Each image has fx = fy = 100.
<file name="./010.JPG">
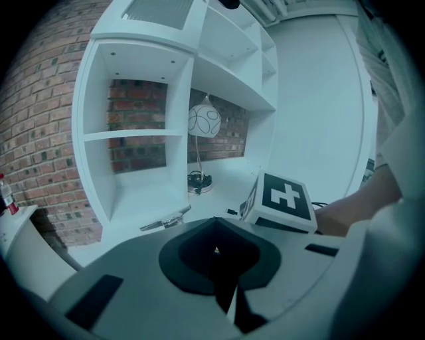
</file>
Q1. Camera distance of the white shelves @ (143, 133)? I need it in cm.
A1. Along the camera's viewing axis, the white shelves @ (143, 133) are 20.8 cm out.

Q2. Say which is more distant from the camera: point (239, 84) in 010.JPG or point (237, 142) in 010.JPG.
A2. Between point (239, 84) in 010.JPG and point (237, 142) in 010.JPG, the object deeper in the scene is point (237, 142) in 010.JPG.

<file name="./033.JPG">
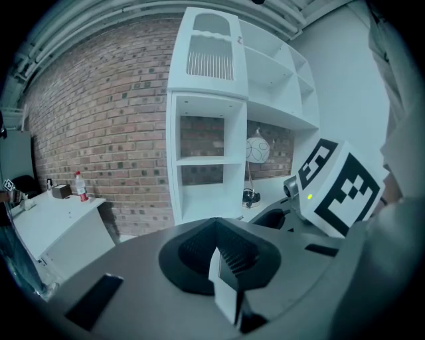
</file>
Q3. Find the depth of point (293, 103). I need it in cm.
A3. Judging by eye, point (293, 103) is 46.4 cm from the camera.

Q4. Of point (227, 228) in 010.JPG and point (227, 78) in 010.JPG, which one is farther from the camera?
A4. Checking point (227, 78) in 010.JPG against point (227, 228) in 010.JPG, the farther from the camera turns out to be point (227, 78) in 010.JPG.

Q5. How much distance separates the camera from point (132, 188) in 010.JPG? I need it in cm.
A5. The distance between the lens and point (132, 188) in 010.JPG is 37.9 cm.

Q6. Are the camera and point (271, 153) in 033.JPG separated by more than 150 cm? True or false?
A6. false

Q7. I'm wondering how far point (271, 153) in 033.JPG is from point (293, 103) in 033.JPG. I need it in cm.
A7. The 3D distance between point (293, 103) in 033.JPG and point (271, 153) in 033.JPG comes to 43.4 cm.

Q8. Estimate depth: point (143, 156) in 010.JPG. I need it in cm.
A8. From the lens, point (143, 156) in 010.JPG is about 46.5 cm away.

